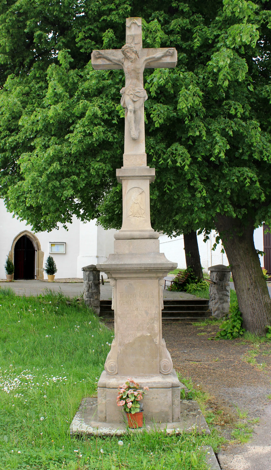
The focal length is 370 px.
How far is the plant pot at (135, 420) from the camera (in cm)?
330.1
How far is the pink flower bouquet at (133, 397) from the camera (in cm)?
329.7
